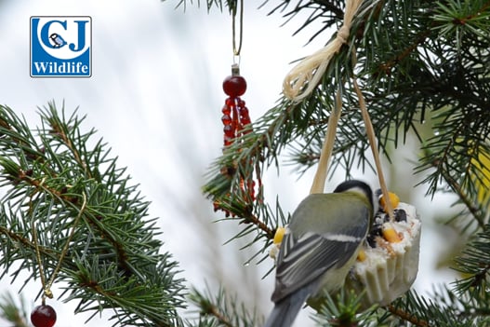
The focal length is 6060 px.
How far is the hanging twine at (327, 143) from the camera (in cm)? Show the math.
Edges: (341, 93), (315, 193)
True size ≈ 7.1 cm
Size in pixels = √((341 − 315)² + (193 − 93)²) = 103 px
Distance = focal length × true size ÷ size in pixels = 6060 × 7.1 ÷ 103 = 417.7 cm
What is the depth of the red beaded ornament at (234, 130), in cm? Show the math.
Edges: (234, 63), (247, 202)
True size ≈ 9.7 cm
Size in pixels = √((247 − 234)² + (202 − 63)²) = 140 px
Distance = focal length × true size ÷ size in pixels = 6060 × 9.7 ÷ 140 = 419.9 cm
